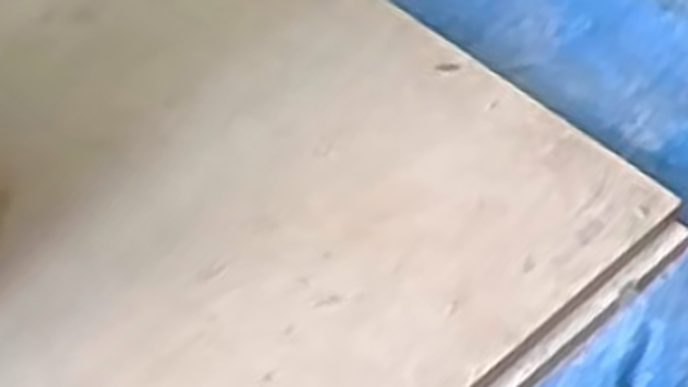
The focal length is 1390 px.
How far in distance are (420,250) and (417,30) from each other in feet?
0.884

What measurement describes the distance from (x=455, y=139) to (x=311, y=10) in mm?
246

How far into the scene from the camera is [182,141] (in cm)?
136.4

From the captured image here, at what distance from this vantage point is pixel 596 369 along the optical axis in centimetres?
115.4

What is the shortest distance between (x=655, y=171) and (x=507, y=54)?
0.206m

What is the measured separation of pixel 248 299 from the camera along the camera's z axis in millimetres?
1242

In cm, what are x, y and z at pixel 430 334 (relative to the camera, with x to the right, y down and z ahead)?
(7.4, 12.0, 118.4)

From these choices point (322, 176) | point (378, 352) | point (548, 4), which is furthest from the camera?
point (548, 4)

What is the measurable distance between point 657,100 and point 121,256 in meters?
0.530

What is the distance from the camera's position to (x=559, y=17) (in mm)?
1437

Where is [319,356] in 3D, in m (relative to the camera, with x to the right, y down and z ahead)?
(-0.021, 0.141, 1.200)

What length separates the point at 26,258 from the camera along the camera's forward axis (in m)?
1.278

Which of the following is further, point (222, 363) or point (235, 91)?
point (235, 91)

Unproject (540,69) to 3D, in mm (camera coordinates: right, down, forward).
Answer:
(198, -124, 1389)

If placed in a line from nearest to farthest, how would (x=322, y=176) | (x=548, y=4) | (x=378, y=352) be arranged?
(x=378, y=352), (x=322, y=176), (x=548, y=4)

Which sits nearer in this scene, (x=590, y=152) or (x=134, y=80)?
(x=590, y=152)

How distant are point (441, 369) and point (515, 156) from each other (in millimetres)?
239

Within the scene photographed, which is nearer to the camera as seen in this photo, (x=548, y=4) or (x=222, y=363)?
(x=222, y=363)

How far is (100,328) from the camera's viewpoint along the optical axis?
1.233 metres

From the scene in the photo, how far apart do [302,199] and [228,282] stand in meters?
0.108

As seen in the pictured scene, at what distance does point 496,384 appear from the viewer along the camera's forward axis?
45.58 inches

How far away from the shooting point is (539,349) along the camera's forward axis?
46.16 inches

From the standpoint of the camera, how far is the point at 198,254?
128.0 centimetres
